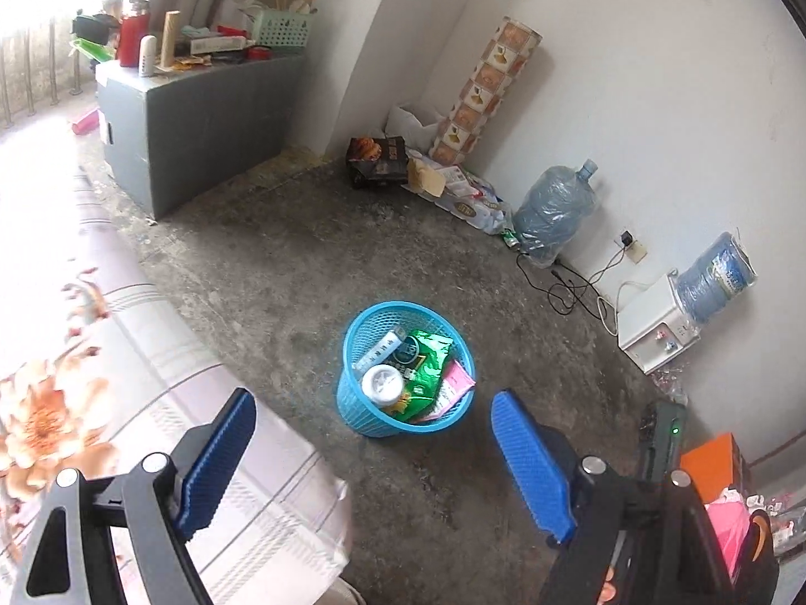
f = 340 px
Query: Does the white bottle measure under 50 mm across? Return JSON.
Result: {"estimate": false}
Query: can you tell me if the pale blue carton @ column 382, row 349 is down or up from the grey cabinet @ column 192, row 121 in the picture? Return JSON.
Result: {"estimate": "down"}
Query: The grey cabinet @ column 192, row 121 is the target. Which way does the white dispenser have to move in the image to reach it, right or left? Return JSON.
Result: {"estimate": "left"}
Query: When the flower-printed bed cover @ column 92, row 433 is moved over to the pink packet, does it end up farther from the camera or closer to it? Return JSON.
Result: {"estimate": "farther"}
